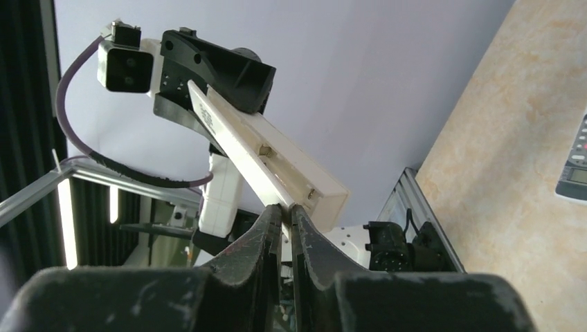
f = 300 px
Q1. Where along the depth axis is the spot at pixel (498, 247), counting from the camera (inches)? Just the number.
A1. 17.4

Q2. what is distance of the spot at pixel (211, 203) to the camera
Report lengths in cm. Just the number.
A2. 48.1

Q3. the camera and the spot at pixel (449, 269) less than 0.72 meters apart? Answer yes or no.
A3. yes

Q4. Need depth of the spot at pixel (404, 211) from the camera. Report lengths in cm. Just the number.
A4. 75.2

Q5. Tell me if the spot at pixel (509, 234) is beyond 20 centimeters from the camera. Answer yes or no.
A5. yes

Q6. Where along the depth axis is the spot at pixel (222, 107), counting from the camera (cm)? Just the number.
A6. 21.7

